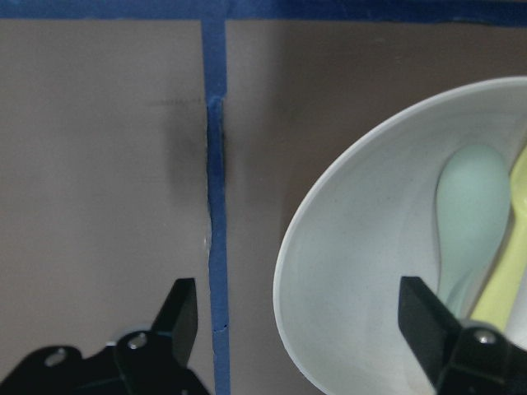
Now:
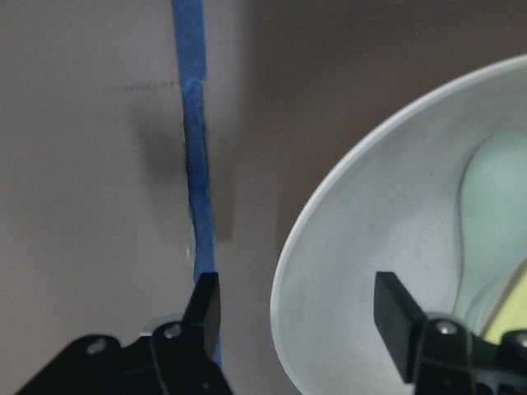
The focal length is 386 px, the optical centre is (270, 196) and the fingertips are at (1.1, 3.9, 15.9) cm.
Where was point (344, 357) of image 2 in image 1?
[338, 342]
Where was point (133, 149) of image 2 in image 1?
[164, 152]
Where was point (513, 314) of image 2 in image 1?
[490, 305]
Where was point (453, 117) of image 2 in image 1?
[428, 131]
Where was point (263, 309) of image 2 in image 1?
[267, 295]
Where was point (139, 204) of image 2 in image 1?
[166, 198]
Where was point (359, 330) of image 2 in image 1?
[351, 318]
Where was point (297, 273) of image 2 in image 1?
[296, 263]
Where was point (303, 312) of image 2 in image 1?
[302, 298]
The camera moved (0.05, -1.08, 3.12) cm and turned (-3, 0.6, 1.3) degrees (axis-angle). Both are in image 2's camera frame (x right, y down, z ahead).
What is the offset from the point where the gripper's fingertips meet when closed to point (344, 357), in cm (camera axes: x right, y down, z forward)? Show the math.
Same point in image 1: (338, 342)
Lens distortion: small
Without the rotation = (338, 342) rotated by (3, -0.6, -1.3) degrees = (336, 318)
Disparity in y = 318 − 357 = -39 px
Pixels from centre = 318 − 196 = 122 px
Depth = (focal length × move down − pixels from centre × move ahead) / disparity = (386 × (-1.08) − 122 × 3.12) / (-39) = (-416.88 − 380.64) / (-39) = -797.52 / (-39) = 20.4 cm
Right of the camera = (x − centre x) × depth / focal length = (344 − 270) × 20.4 / 386 = 3.9 cm
Down from the camera = (y − centre y) × depth / focal length = (357 − 196) × 20.4 / 386 = 8.5 cm
From the fingertips = (right, down, depth) − fingertips = (3.9, 8.5, 20.4) − (1.1, 3.9, 15.9) = (2.8, 4.6, 4.5) cm
Between the fingers? no
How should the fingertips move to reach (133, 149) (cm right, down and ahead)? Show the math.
Same point in image 1: (164, 152)
Lens distortion: small
Without the rotation = (164, 152) rotated by (3, -0.6, -1.3) degrees = (158, 134)
Disparity in x = 158 − 133 = 25 px
Pixels from centre = 158 − 270 = -112 px
Depth = (focal length × move right − pixels from centre × move ahead) / disparity = (386 × 0.05 − (-112) × 3.12) / 25 = (19.3 − (-349.44)) / 25 = 368.74 / 25 = 14.7 cm
Right of the camera = (x − centre x) × depth / focal length = (133 − 270) × 14.7 / 386 = -5.2 cm
Down from the camera = (y − centre y) × depth / focal length = (149 − 196) × 14.7 / 386 = -1.8 cm
From the fingertips = (right, down, depth) − fingertips = (-5.2, -1.8, 14.7) − (1.1, 3.9, 15.9) = (-6.3, -5.7, -1.2) cm
Between the fingers? no
